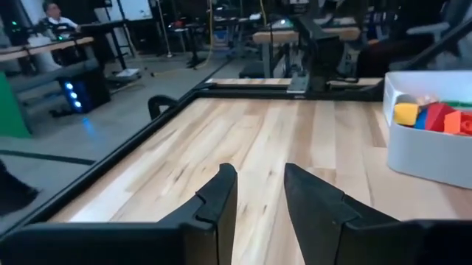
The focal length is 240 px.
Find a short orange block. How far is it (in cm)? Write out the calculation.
Pixel: (458, 120)
Edge pixels: (457, 110), (457, 134)
Apparent size = 134 - 110 = 24 px
Physical size ≈ 3.2 cm
Distance from the camera = focal length · physical size / apparent size = 240 · 3.2 / 24 = 32.0 cm
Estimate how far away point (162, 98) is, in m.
0.658
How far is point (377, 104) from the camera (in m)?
0.579
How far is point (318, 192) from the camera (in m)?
0.076
